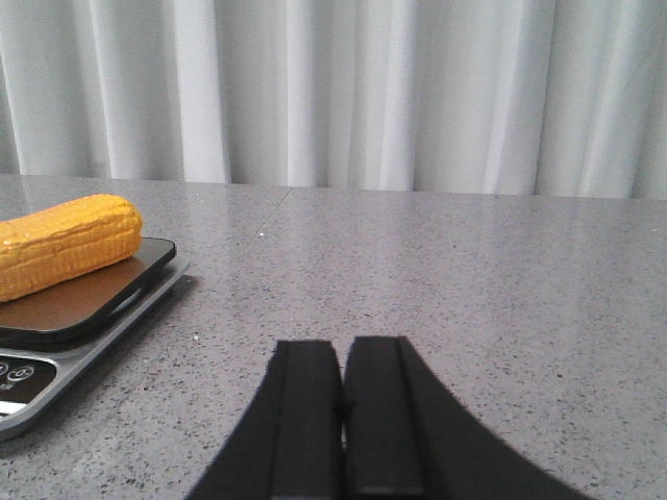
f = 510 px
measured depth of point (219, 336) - 335 millimetres.
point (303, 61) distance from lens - 664 millimetres.
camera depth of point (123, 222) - 347 millimetres.
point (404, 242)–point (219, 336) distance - 237 millimetres.
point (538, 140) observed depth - 674 millimetres.
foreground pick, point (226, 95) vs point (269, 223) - Point (269, 223).
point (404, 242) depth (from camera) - 512 millimetres.
